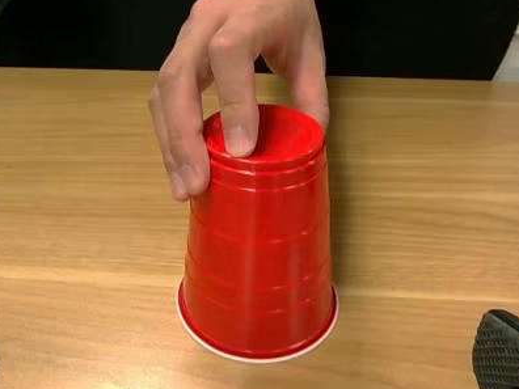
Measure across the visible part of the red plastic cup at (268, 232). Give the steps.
Actual size ≈ 7.2 cm
Edges: (188, 239), (329, 228)
Size in the image = √((329 - 188)² + (239 - 228)²) = 141 px
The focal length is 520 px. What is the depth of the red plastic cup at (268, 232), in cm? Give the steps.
Distance = focal length · actual size / size in the image = 520 · 7.2 / 141 = 26.6 cm
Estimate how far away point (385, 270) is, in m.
0.329
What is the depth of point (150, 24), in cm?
64.0
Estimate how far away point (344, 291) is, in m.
0.313
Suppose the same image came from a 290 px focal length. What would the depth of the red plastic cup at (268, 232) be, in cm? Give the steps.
Distance = focal length · actual size / size in the image = 290 · 7.2 / 141 = 14.8 cm
